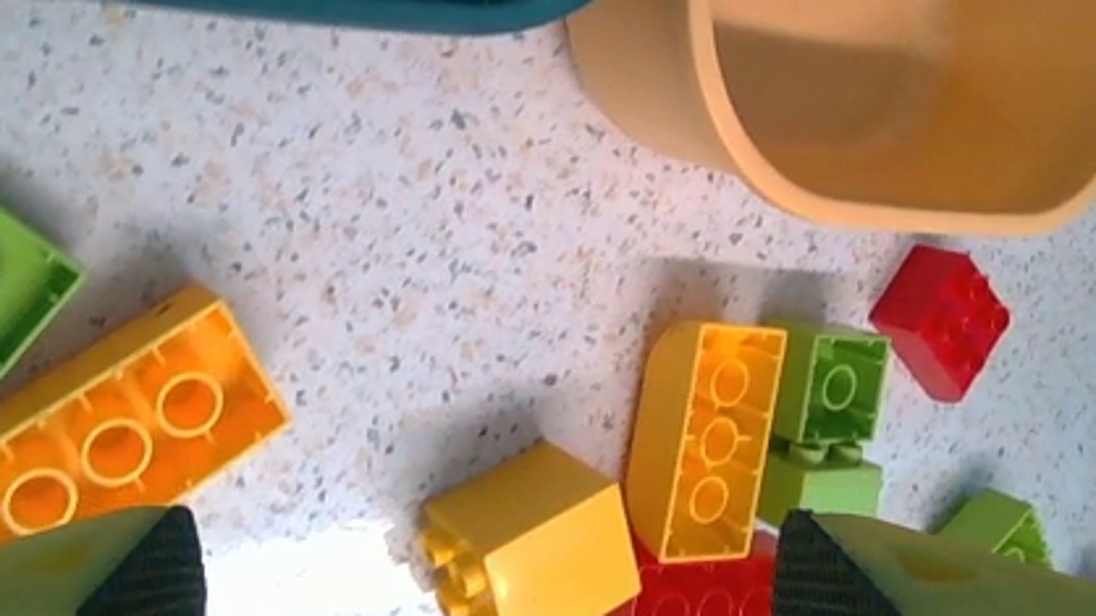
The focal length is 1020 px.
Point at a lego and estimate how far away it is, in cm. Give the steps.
Position in the image: (528, 551)
Edge pixels: (439, 602), (622, 506)
Apparent span = √((622 - 439)² + (602 - 506)²) = 207 px
Physical span ≈ 5.1 cm
Distance = focal length × physical span / apparent span = 1020 × 5.1 / 207 = 25.1 cm
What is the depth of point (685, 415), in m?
0.26
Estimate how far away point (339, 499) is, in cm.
24.4
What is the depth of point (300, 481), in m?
0.24
